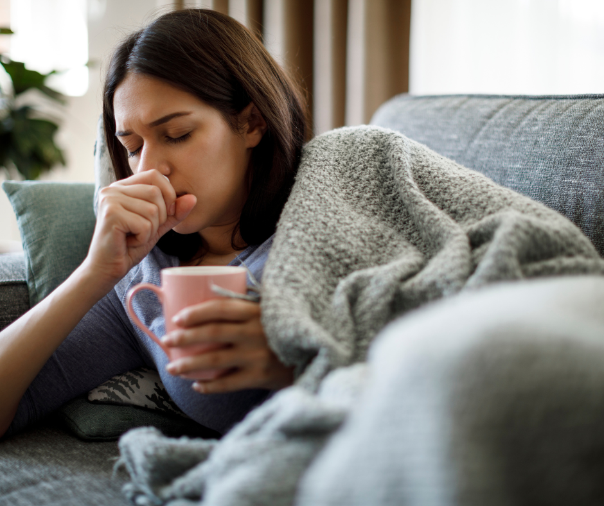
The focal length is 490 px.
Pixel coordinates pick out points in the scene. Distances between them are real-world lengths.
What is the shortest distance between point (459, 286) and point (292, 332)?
19 centimetres

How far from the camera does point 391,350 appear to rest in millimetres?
337

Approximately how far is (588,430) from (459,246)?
0.27 meters

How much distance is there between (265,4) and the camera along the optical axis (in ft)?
6.82

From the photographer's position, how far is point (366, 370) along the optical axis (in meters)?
0.45

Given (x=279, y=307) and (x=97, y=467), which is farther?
(x=97, y=467)

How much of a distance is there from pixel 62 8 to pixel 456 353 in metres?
3.18

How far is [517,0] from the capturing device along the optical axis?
1483 mm

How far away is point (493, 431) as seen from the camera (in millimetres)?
301

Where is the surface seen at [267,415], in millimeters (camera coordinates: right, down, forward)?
(-31, 145, 435)

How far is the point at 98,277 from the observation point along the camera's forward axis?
694 mm

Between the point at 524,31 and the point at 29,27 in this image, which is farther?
the point at 29,27

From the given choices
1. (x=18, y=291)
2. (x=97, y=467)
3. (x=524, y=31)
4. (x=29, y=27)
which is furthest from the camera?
(x=29, y=27)

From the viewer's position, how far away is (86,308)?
0.72 meters

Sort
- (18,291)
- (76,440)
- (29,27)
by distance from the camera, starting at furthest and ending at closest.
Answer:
(29,27), (18,291), (76,440)

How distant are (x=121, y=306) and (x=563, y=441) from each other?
0.75m

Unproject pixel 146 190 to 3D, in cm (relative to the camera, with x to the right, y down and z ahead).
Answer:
(-22, -9, 68)

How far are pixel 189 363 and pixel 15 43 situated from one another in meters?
3.04

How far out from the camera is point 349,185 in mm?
728

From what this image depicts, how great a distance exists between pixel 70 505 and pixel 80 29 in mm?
2881

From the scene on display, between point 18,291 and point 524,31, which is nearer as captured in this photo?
point 18,291

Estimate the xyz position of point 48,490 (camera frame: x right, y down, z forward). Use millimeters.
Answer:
(-290, 272, 557)

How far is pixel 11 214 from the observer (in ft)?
9.48
